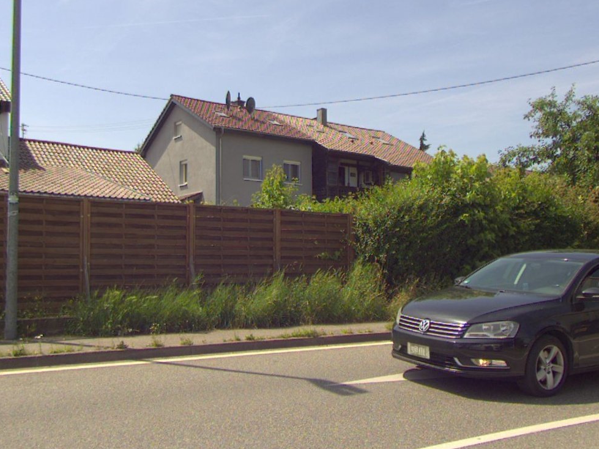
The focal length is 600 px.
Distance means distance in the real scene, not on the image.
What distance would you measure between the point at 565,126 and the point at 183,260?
43.9 feet

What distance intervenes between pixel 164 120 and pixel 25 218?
92.4ft

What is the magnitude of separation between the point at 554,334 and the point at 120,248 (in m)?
6.42

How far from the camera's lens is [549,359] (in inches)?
261

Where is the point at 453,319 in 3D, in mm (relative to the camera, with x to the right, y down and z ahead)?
(1770, 1075, 7234)

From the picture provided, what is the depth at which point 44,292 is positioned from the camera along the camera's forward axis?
8.85m

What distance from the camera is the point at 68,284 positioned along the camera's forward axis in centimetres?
915

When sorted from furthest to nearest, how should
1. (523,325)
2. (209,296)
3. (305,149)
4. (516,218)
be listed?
1. (305,149)
2. (516,218)
3. (209,296)
4. (523,325)

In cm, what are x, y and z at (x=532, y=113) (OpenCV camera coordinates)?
(724, -334, 1994)

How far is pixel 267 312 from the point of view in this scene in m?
10.1

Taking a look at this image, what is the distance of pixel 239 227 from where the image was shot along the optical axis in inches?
436

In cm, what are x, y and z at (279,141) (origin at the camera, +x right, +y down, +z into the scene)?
(-125, -459, 3468)

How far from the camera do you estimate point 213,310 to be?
980 centimetres

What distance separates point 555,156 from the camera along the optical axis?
1850 cm

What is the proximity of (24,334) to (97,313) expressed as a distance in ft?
3.54

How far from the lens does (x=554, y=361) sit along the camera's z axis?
649 cm

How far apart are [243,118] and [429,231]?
899 inches

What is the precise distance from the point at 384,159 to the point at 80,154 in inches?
696

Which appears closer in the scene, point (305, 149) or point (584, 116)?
point (584, 116)

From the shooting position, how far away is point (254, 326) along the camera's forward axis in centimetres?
951

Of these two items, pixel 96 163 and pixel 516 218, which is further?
pixel 96 163

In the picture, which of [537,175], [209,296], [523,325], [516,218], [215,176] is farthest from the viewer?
[215,176]

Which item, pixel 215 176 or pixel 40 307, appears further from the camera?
pixel 215 176
